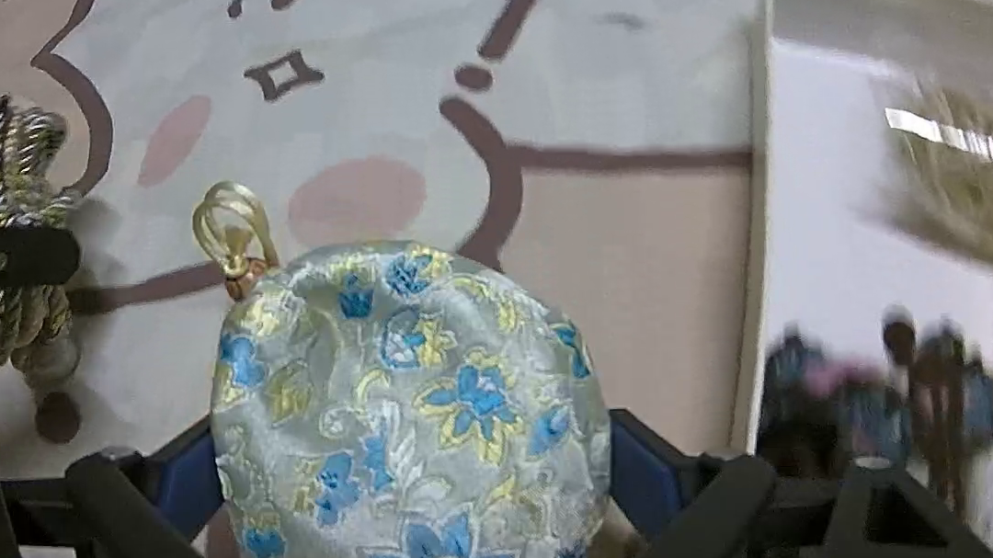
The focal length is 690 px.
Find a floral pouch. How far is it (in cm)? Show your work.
Position in the image: (413, 419)
Edges: (211, 393), (599, 393)
Size in the image = 599 - 211 = 388 px
Actual size ~ 7.1 cm
Depth = focal length * actual size / size in the image = 690 * 7.1 / 388 = 12.6 cm
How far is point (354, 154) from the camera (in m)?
0.261
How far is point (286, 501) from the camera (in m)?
0.114
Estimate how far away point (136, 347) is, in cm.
23.6
